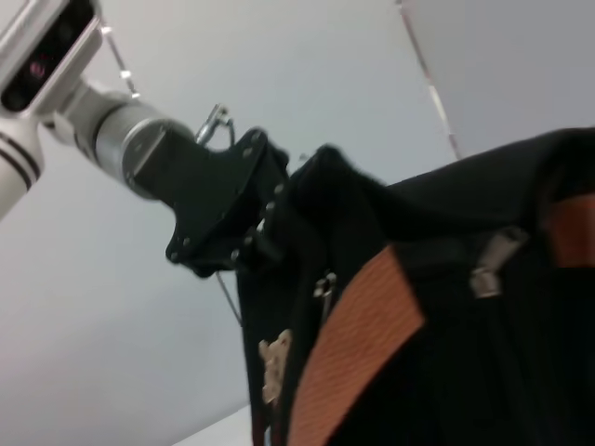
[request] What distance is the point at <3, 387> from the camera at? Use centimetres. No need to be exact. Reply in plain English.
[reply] Estimated at 74 centimetres.
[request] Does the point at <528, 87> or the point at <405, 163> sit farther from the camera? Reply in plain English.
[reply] The point at <405, 163> is more distant.
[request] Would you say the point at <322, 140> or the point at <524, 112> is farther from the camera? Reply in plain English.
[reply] The point at <322, 140>, I'd say.
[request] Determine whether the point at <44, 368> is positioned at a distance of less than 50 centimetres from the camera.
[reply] No.
